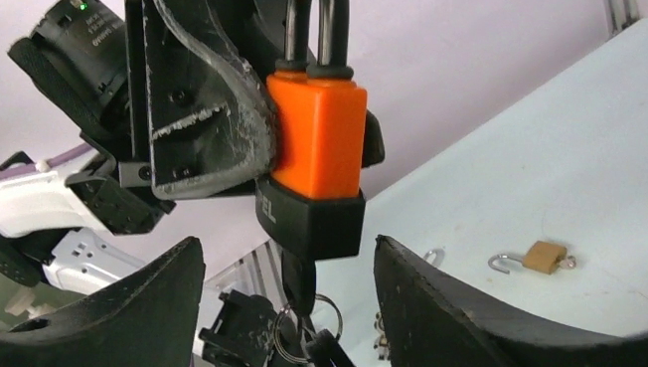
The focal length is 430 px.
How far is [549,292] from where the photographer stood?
45.9 cm

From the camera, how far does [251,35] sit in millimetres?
176

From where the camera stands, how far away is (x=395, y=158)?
2.632 feet

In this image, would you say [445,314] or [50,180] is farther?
[50,180]

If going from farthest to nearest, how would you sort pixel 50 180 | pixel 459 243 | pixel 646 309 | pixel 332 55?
1. pixel 459 243
2. pixel 646 309
3. pixel 50 180
4. pixel 332 55

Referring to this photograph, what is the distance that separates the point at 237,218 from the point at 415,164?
34.8 centimetres

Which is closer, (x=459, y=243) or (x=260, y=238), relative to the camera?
(x=459, y=243)

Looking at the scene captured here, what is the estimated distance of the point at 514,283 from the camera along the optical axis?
486 mm

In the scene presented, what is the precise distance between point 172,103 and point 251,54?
3.9 centimetres

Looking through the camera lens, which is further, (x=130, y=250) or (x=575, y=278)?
(x=130, y=250)

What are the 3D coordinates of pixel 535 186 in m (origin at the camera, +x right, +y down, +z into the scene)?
(0.273, 0.004, 0.579)

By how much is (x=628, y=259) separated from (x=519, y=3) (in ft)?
1.565

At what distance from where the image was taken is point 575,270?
1.521 feet

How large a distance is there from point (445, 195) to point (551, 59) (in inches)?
14.31

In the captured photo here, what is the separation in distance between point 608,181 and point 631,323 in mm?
192

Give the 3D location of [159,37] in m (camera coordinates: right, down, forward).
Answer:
(-0.063, -0.056, 0.161)

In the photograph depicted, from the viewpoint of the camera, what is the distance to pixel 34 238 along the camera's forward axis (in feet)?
1.365

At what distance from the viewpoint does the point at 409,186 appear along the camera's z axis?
712 mm

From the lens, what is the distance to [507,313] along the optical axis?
8.5 cm

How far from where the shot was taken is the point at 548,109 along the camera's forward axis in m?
0.685

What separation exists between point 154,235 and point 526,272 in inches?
22.85

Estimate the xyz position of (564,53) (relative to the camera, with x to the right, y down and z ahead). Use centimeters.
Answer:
(42.8, -23.3, 80.6)

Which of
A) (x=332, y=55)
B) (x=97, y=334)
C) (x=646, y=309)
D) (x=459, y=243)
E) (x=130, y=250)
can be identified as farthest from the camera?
(x=130, y=250)
